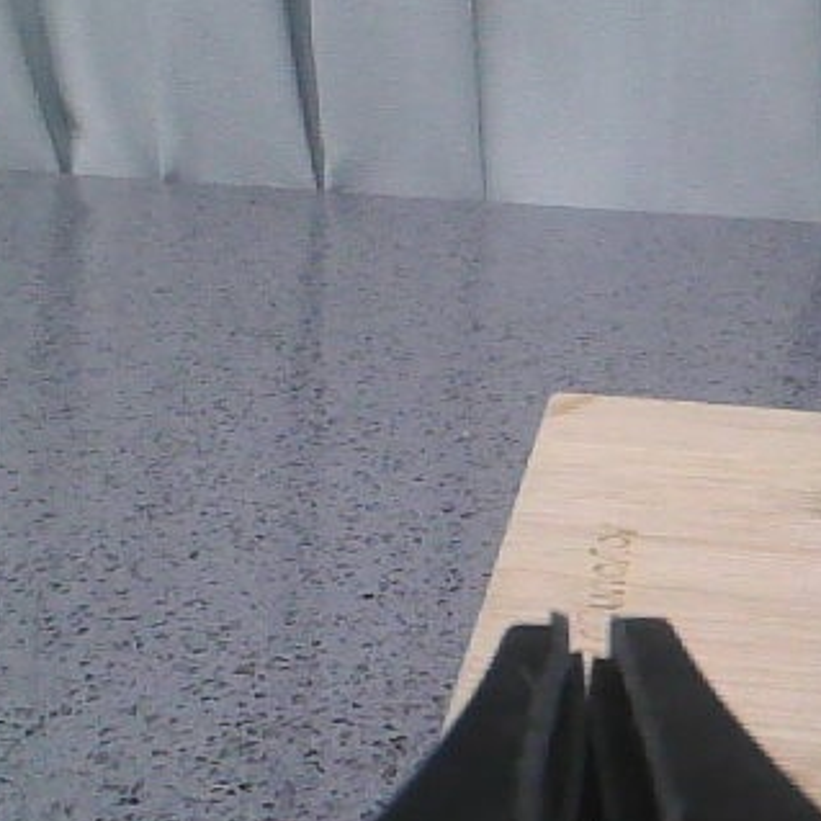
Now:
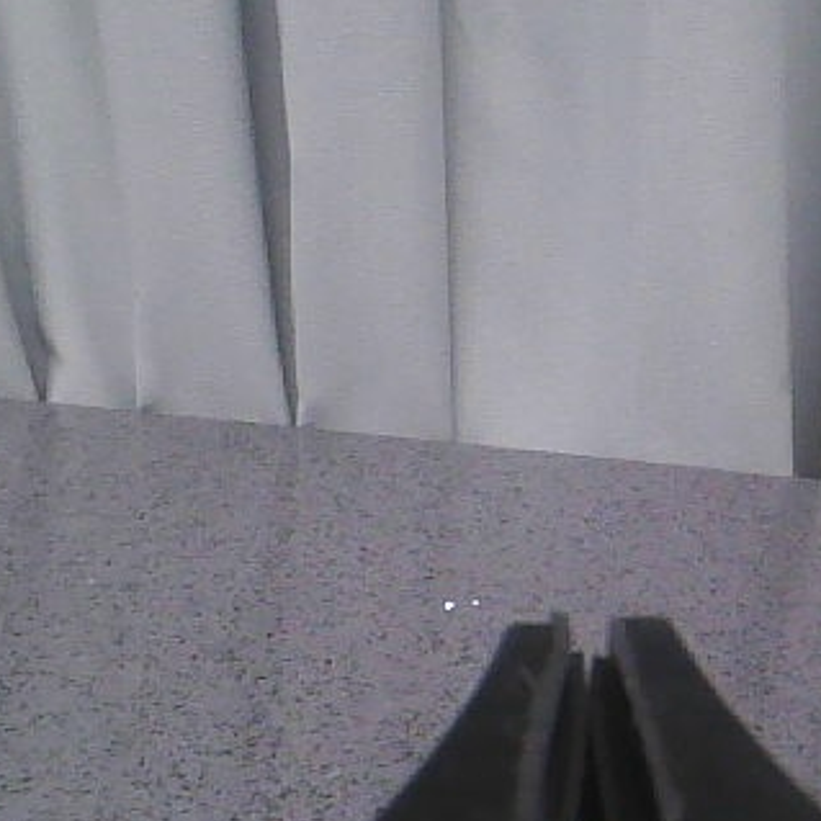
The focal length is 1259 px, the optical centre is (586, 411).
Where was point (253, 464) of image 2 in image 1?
[283, 220]
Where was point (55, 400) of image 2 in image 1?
[77, 171]
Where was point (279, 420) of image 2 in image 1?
[305, 184]
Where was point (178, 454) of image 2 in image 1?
[207, 215]
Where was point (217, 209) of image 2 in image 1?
out of view
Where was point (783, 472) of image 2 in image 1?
out of view
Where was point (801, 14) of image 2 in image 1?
out of view
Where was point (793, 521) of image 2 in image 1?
out of view
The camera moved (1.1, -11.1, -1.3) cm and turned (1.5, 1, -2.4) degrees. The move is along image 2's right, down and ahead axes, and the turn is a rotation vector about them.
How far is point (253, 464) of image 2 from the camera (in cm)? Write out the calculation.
Match in image 1: (283, 220)
Lens distortion: small
Without the rotation = (283, 220) rotated by (-1.5, -1, 2.4) degrees = (268, 240)
Parallax in y = 240 − 464 = -224 px
Pixels from centre = 240 − 411 = -171 px
Depth = (focal length × move down − pixels from centre × move ahead) / parallax = (1259 × (-11.1) − (-171) × (-1.3)) / (-224) = (-13974.9 − 222.3) / (-224) = -14197.2 / (-224) = 63.4 cm
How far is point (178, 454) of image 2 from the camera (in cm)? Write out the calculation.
Match in image 1: (207, 215)
Lens distortion: small
Without the rotation = (207, 215) rotated by (-1.5, -1, 2.4) degrees = (192, 232)
Parallax in y = 232 − 454 = -222 px
Pixels from centre = 232 − 411 = -179 px
Depth = (focal length × move down − pixels from centre × move ahead) / parallax = (1259 × (-11.1) − (-179) × (-1.3)) / (-222) = (-13974.9 − 232.7) / (-222) = -14207.6 / (-222) = 64.0 cm
